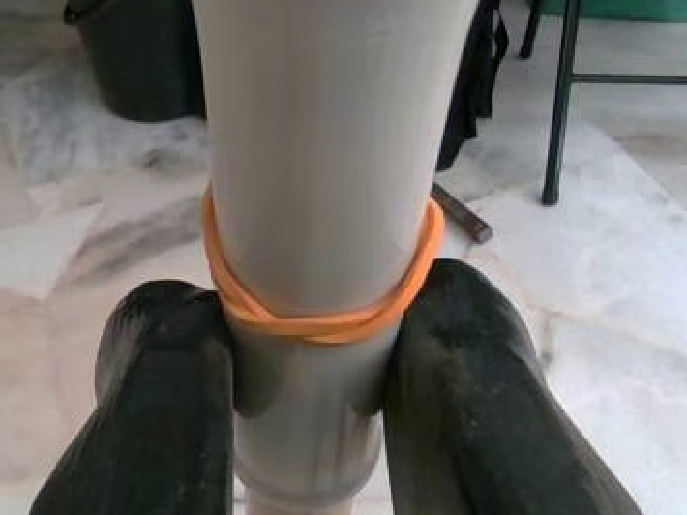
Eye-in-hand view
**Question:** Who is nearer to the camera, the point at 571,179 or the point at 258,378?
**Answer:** the point at 258,378

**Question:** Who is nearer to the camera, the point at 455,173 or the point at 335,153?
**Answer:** the point at 335,153

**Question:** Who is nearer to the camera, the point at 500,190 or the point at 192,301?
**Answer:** the point at 192,301

